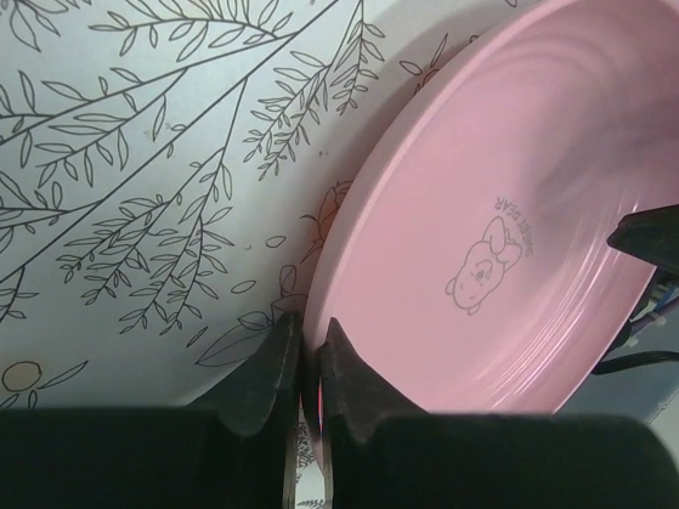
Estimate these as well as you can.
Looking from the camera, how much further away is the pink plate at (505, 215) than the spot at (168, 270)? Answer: About 2.9 inches
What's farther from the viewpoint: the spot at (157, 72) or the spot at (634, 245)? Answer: The spot at (634, 245)
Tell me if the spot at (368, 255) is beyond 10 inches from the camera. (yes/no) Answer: No
